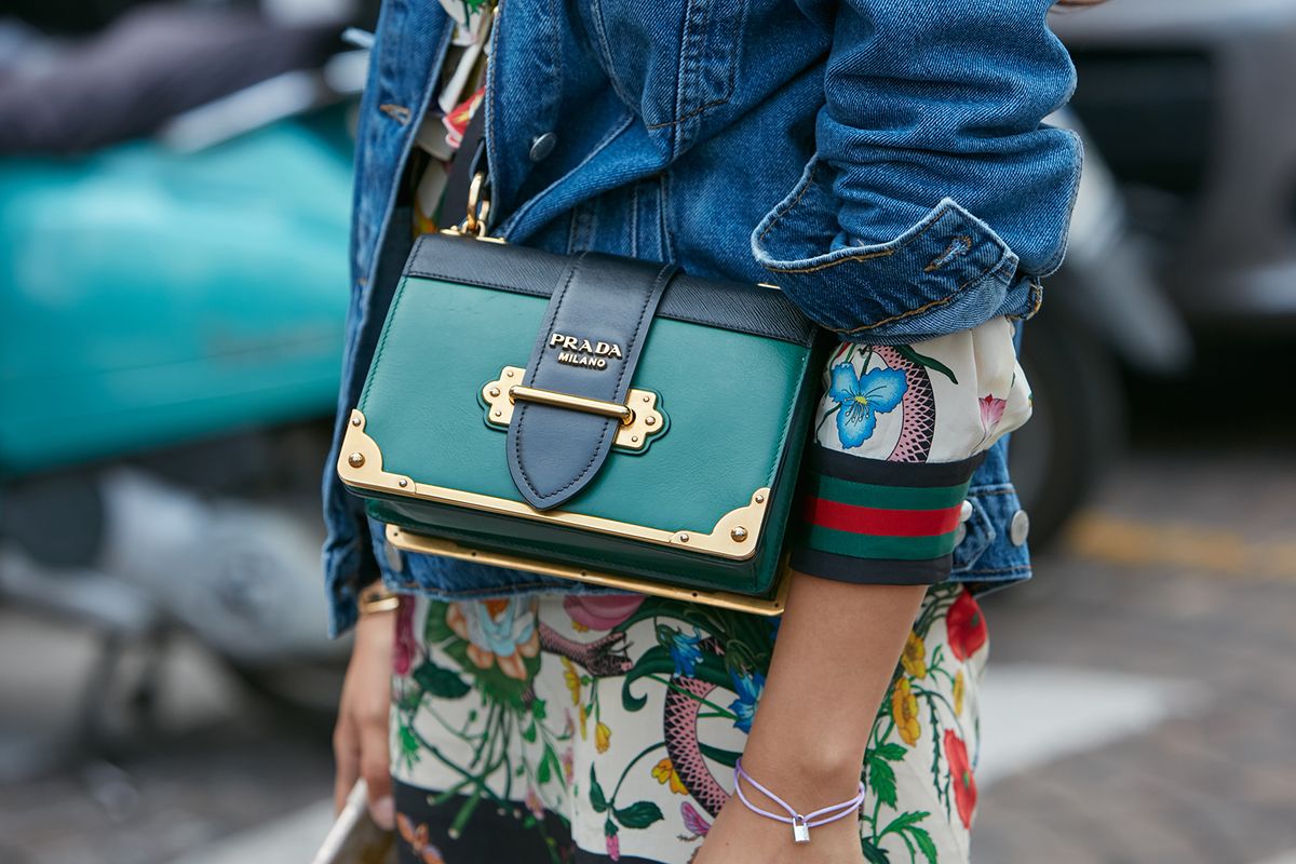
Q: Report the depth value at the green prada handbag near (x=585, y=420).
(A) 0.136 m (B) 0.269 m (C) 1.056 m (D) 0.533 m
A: (C)
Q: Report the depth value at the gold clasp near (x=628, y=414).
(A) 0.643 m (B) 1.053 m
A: (B)
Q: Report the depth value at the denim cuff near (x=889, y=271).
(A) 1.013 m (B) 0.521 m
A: (A)
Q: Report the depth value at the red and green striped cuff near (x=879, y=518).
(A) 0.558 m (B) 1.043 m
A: (B)
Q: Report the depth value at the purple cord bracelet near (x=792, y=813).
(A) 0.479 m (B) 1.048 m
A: (B)
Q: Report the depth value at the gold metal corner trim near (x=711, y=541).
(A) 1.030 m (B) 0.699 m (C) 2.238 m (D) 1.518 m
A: (A)
